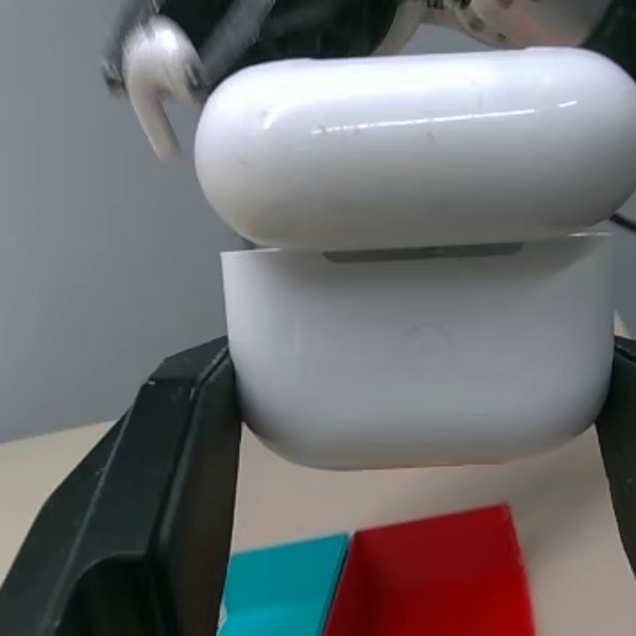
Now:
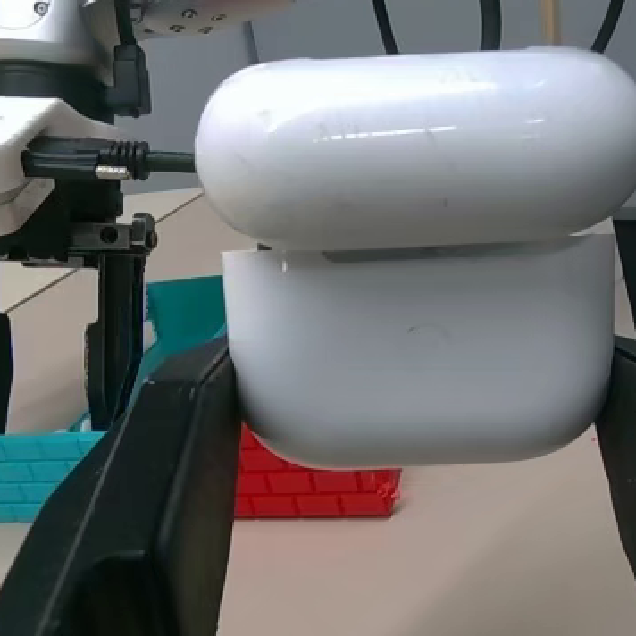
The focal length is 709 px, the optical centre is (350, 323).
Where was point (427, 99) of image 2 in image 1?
moved
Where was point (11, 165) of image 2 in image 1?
hidden
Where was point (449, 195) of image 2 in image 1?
moved
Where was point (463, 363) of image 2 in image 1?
moved
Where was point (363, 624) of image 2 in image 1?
out of view
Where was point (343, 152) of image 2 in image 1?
moved
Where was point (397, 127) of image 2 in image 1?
moved
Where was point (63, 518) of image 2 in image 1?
on the gripper
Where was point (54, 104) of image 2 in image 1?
hidden
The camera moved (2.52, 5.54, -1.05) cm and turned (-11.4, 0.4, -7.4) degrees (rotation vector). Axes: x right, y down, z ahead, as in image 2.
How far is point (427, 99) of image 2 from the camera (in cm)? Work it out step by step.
Match in image 1: it moved, so can't triangulate
Estimated depth ≈ 7.1 cm
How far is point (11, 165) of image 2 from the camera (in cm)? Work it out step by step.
Match in image 1: hidden, so can't triangulate
Estimated depth ≈ 18.2 cm
